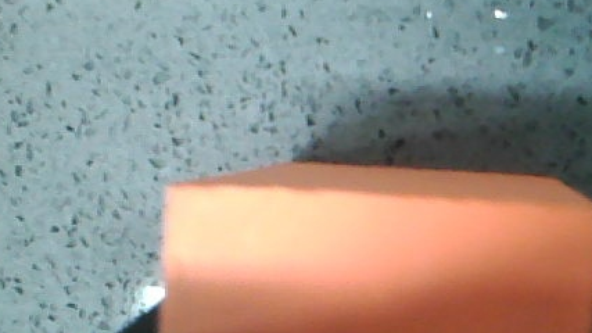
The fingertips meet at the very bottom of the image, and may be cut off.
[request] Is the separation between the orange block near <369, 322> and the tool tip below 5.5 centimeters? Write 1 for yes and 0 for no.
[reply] 1
